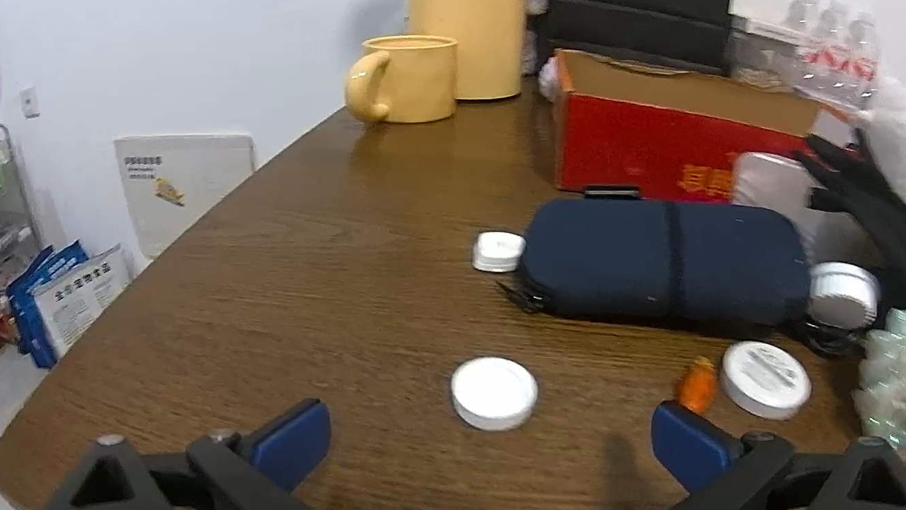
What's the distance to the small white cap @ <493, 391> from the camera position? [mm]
183
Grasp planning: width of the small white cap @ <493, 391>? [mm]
31
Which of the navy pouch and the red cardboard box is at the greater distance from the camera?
red cardboard box
